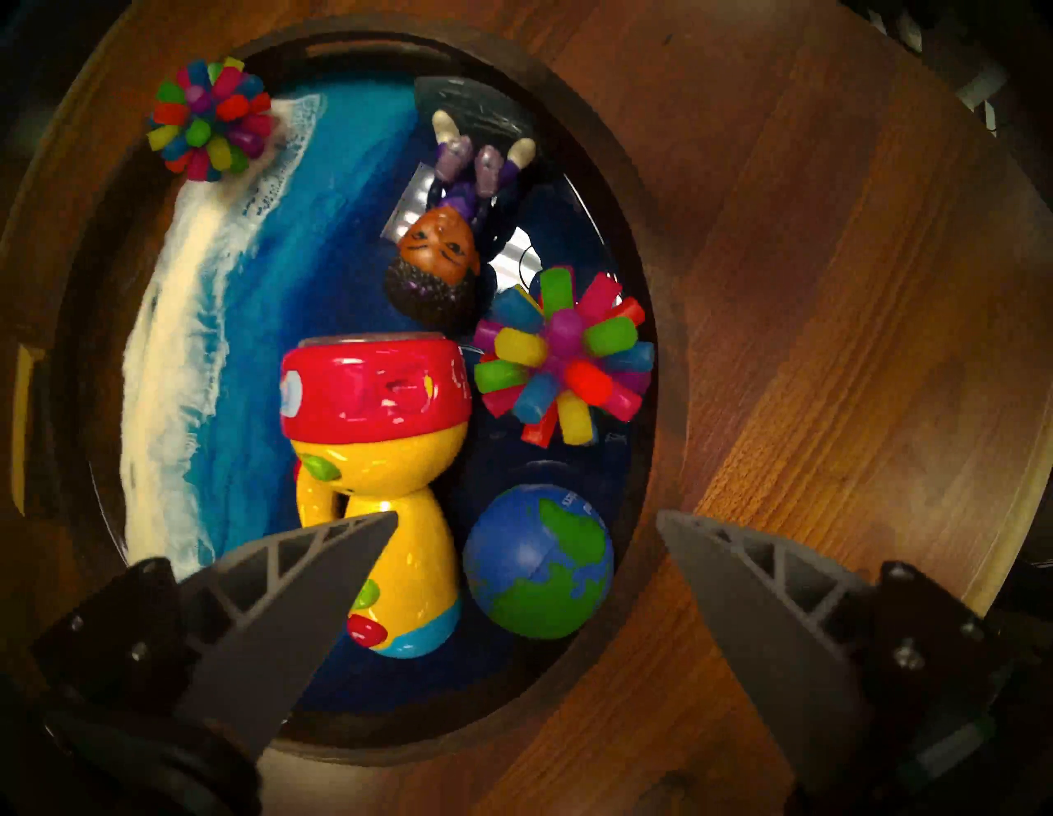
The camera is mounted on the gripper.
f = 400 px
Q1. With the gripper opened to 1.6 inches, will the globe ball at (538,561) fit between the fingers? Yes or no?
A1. No

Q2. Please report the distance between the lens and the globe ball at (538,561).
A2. Approximately 5.6 inches.

